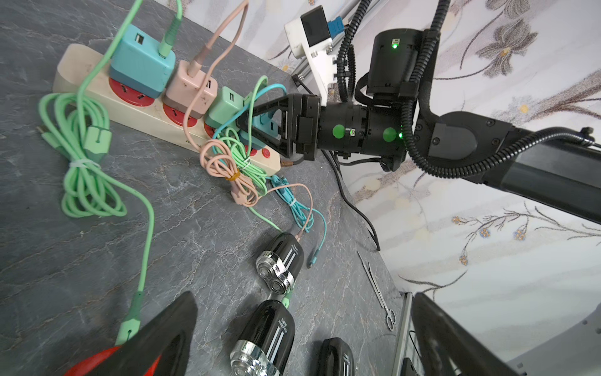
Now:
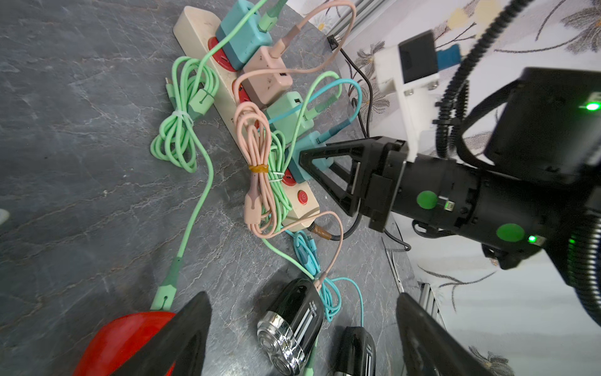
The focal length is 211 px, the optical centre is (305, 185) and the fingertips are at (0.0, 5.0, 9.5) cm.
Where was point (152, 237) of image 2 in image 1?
[126, 270]
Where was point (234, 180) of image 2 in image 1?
[205, 211]
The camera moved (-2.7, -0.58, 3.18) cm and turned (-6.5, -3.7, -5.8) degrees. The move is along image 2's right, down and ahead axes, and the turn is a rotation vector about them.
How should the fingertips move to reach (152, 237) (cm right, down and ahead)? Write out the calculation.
Match in image 1: (126, 270)
Lens distortion: small, but non-square pixels can throw off triangulation
Estimated depth: about 15.3 cm
Right of the camera: about -11.2 cm
Down from the camera: about 3.6 cm
From the fingertips = (right, down, depth) - fingertips = (-11.2, 3.6, 15.3) - (0.0, 5.0, 9.5) = (-11.2, -1.4, 5.8) cm
Would the fingertips close on that exact spot? no
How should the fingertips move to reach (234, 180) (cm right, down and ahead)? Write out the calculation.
Match in image 1: (205, 211)
Lens distortion: small
With the camera's turn undone = (205, 211) rotated by (6.5, 3.7, 5.8) degrees = (221, 177)
Shift in x = 221 - 234 = -13 px
Pixels from centre = 221 - 305 = -84 px
Depth = (focal length * move right - pixels from centre * move ahead) / shift = (211 * (-2.7) - (-84) * 3.18) / (-13) = (-569.7 - (-267.12)) / (-13) = -302.58 / (-13) = 23.3 cm
Right of the camera = (x - centre x) * depth / focal length = (234 - 305) * 23.3 / 211 = -7.8 cm
Down from the camera = (y - centre y) * depth / focal length = (180 - 185) * 23.3 / 211 = -0.6 cm
From the fingertips = (right, down, depth) - fingertips = (-7.8, -0.6, 23.3) - (0.0, 5.0, 9.5) = (-7.8, -5.6, 13.8) cm
Would the fingertips close on that exact spot? no
